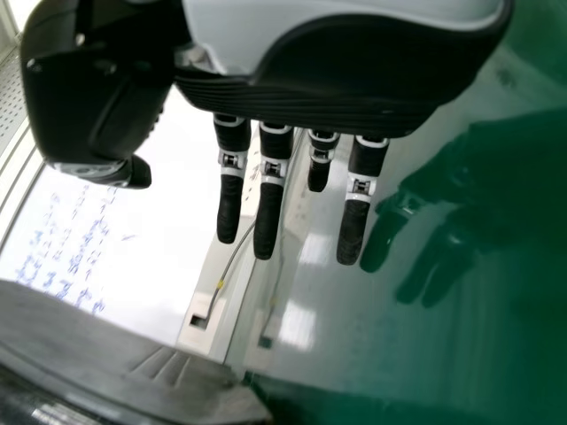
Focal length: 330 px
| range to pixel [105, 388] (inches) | 5.2 |
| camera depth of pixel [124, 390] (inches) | 5.5 |
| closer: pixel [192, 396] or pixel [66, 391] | pixel [66, 391] |
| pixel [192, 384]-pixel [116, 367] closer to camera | pixel [116, 367] |
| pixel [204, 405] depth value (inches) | 6.4 |
